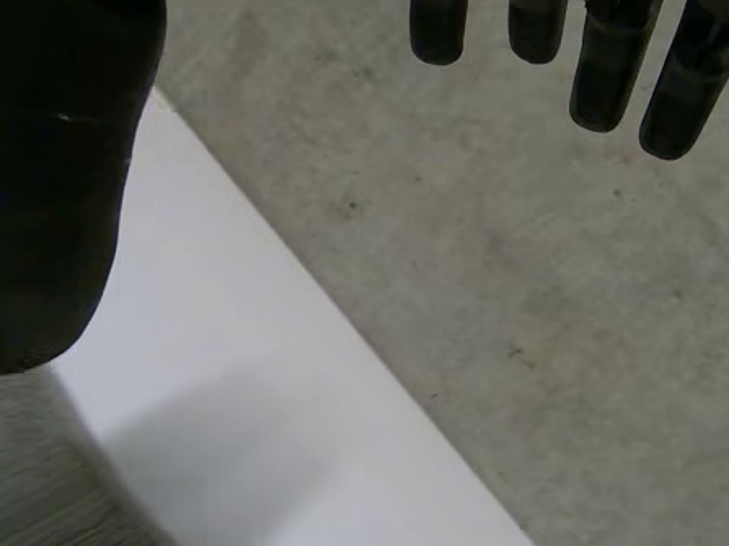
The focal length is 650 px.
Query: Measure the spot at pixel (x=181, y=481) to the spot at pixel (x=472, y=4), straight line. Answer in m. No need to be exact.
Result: I'd say 0.43 metres.
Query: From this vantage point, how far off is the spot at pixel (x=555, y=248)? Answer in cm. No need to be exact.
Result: I'd say 55 centimetres.
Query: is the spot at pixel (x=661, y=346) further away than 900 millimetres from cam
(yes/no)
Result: no
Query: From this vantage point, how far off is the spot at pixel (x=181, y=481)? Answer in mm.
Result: Somewhere near 364 millimetres.
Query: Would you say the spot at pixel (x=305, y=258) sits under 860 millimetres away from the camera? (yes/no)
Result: yes
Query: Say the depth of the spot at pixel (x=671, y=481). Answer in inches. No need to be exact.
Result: About 22 inches.
